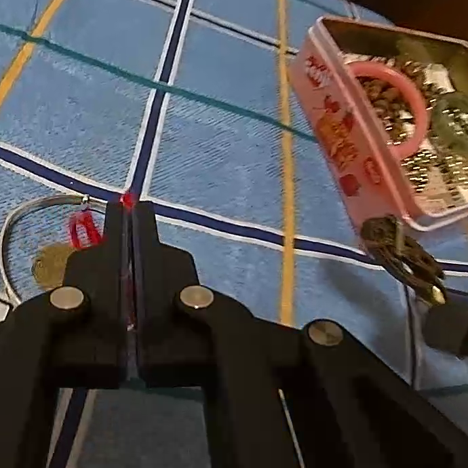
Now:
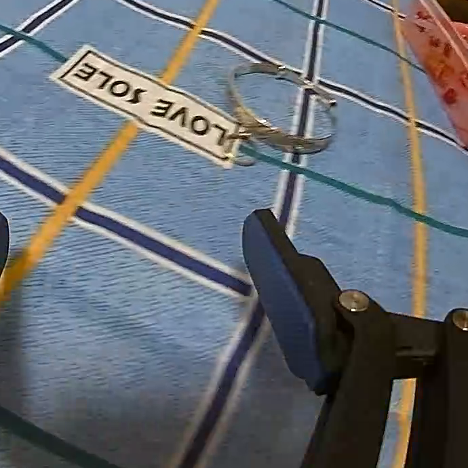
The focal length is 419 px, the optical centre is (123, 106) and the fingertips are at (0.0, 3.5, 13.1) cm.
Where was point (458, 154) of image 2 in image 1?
[352, 281]
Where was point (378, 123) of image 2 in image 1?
[233, 257]
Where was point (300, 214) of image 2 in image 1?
[84, 449]
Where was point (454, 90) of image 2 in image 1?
[355, 178]
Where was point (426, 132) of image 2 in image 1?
[308, 253]
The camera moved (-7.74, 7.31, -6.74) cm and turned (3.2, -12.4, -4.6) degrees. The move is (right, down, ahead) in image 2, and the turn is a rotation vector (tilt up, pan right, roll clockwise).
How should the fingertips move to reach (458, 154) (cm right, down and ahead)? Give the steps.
Same point in image 1: (352, 281)
Lens distortion: too large to triangulate
Estimated depth ≈ 20.9 cm
Right of the camera ≈ 22.0 cm
Down from the camera ≈ 3.1 cm
From the fingertips = (right, down, depth) − fingertips = (22.0, 3.1, 20.9) − (0.0, 3.5, 13.1) = (22.0, -0.4, 7.8) cm
Would the fingertips close on that exact spot? no
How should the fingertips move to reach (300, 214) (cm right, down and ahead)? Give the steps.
Same point in image 1: (84, 449)
Lens distortion: too large to triangulate
Estimated depth ≈ 17.0 cm
Right of the camera ≈ 7.8 cm
Down from the camera ≈ 4.8 cm
From the fingertips = (right, down, depth) − fingertips = (7.8, 4.8, 17.0) − (0.0, 3.5, 13.1) = (7.8, 1.3, 3.9) cm
Would the fingertips close on that exact spot? no
